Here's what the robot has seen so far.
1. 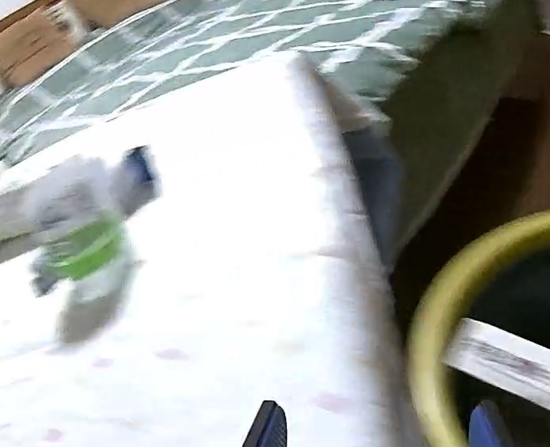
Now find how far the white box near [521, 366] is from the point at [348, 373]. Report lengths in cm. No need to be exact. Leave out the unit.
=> 10
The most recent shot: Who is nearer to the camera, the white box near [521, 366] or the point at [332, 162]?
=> white box near [521, 366]
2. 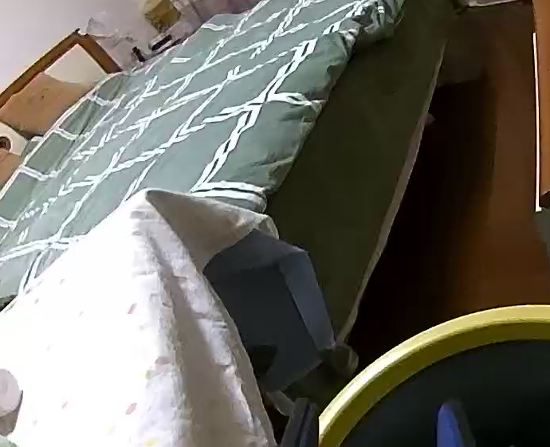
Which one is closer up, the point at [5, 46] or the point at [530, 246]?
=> point at [530, 246]
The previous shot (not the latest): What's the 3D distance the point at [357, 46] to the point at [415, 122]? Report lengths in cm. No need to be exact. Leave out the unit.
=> 21
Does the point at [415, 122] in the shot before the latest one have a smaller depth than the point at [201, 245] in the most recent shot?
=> No
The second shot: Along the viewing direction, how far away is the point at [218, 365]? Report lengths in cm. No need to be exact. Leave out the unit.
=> 35
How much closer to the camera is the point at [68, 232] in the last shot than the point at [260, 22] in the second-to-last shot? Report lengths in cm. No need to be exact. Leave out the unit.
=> 40
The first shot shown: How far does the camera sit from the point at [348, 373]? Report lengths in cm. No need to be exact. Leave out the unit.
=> 19
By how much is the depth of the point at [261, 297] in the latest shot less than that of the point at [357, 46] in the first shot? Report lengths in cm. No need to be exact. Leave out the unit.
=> 42
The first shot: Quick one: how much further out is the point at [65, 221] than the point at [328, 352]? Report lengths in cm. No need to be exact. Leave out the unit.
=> 7
